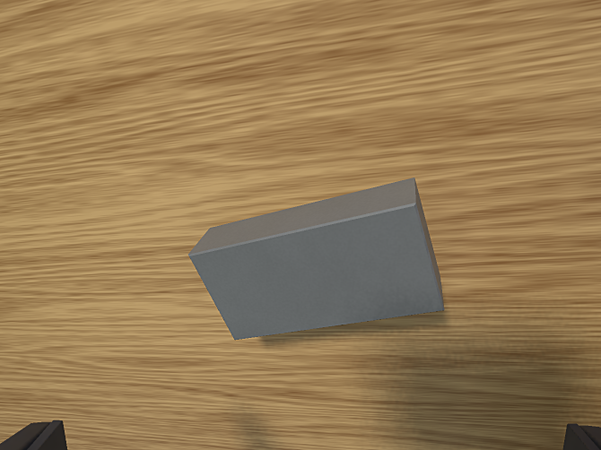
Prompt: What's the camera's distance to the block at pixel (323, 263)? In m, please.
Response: 0.118 m

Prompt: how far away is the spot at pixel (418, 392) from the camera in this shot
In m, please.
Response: 0.158 m

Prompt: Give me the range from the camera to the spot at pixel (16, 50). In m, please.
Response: 0.126 m

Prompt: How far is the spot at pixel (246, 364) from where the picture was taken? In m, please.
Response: 0.170 m

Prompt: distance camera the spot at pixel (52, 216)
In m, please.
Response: 0.154 m

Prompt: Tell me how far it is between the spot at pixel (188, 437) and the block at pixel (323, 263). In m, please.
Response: 0.138 m

